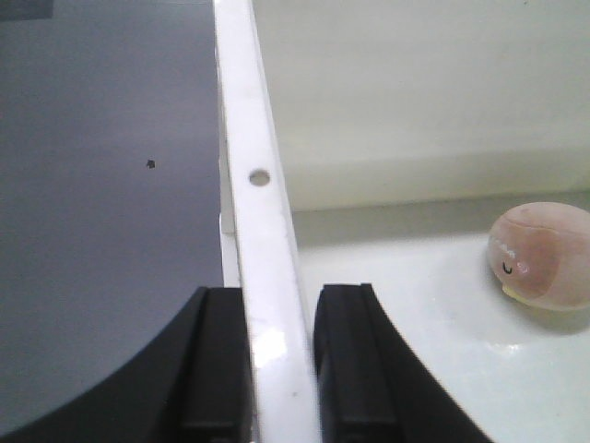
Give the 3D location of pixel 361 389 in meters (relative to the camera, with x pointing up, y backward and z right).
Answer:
(-0.031, -0.075, 0.013)

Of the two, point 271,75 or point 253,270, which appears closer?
point 253,270

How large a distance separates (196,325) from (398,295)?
28.8 cm

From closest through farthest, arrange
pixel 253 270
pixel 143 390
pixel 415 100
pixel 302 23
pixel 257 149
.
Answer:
pixel 143 390
pixel 253 270
pixel 257 149
pixel 302 23
pixel 415 100

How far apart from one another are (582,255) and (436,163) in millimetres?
121

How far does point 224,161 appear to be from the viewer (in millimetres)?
271

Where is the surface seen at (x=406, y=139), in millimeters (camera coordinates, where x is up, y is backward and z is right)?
(45, -343, 92)

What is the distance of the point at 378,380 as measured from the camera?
0.08 metres

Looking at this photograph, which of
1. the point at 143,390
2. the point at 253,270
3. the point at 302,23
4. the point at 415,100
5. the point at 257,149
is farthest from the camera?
the point at 415,100

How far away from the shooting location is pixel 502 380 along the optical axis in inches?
12.55

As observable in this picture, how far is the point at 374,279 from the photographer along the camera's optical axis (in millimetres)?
364

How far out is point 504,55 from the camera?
28.6 cm

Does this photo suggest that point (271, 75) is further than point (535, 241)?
No

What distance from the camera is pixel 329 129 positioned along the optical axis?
0.32 m

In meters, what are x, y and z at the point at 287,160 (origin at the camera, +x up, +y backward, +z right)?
(0.030, -0.345, 0.002)

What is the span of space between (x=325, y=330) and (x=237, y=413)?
2.5 cm

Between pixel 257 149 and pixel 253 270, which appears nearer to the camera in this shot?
pixel 253 270

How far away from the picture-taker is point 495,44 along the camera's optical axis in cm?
27.8

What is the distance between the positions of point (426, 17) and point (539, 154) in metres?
0.20

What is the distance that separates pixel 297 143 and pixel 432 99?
9.8 centimetres

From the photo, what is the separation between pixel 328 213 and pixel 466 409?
0.18 meters

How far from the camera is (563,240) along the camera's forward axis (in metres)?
0.32

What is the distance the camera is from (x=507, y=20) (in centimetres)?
26.7
